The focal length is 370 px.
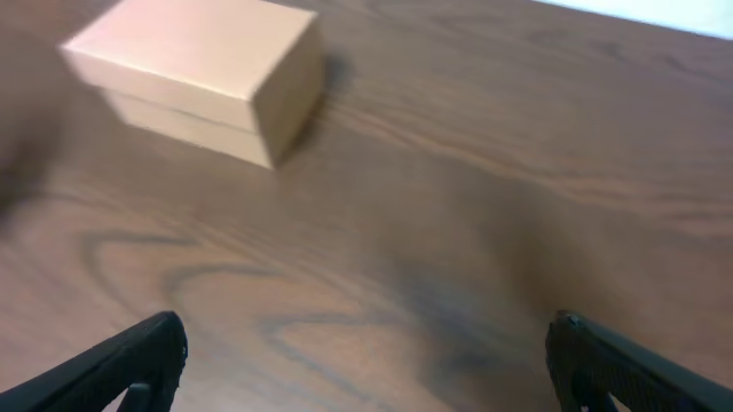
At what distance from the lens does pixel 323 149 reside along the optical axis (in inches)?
15.96

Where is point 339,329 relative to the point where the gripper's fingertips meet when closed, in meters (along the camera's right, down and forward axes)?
(-0.019, 0.068, 0.212)

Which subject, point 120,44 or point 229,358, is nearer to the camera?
point 229,358

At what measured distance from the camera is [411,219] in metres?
0.360

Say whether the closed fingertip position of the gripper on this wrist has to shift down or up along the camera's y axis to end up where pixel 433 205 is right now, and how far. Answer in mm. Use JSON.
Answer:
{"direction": "up", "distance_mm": 34}

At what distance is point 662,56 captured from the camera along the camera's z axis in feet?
1.610

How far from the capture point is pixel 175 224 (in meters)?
0.356

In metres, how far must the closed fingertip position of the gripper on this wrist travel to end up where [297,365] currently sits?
0.224

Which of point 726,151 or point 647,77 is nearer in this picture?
point 726,151

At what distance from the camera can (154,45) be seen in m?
0.336

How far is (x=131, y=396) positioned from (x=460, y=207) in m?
0.325

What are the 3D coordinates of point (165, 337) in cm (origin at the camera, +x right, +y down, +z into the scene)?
(-4.6, 3.1, 8.6)

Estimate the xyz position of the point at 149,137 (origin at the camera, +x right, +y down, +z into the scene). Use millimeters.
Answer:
(-239, -74, 413)

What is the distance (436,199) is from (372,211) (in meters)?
0.066

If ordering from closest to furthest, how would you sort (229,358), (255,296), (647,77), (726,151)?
1. (229,358)
2. (255,296)
3. (726,151)
4. (647,77)

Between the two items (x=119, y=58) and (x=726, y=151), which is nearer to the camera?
(x=119, y=58)

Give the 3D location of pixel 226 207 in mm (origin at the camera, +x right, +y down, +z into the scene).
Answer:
(-135, 3, 367)

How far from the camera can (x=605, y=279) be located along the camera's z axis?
32.9 cm

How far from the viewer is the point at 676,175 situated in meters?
0.388

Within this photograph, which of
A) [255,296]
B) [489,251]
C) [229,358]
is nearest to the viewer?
[229,358]

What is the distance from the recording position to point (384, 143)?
0.410m

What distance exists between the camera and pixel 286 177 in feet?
1.263

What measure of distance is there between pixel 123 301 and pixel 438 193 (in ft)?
0.996

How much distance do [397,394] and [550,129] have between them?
328 millimetres

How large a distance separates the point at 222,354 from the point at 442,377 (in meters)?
0.175

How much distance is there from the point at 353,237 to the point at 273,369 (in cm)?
13.1

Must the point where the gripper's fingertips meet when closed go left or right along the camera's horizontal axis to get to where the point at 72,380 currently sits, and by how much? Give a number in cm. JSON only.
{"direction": "left", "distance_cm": 4.6}
